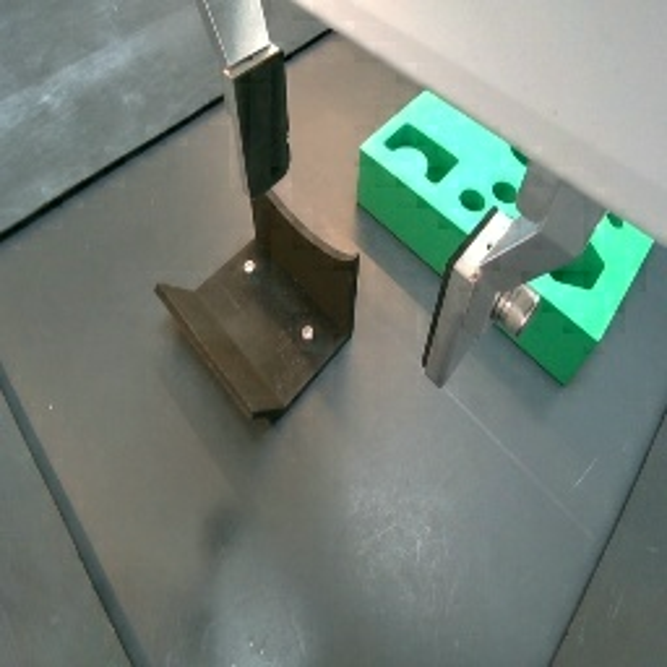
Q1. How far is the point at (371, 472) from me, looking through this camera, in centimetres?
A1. 29.5 cm.

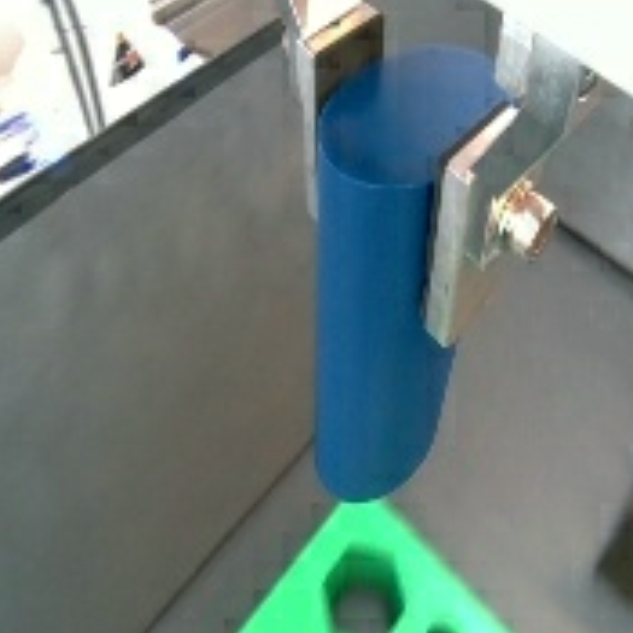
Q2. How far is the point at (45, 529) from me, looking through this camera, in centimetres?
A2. 35.9 cm.

